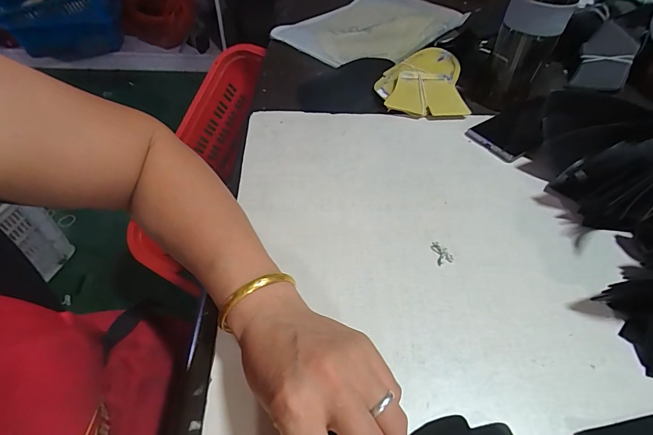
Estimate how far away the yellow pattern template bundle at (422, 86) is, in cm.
53.2
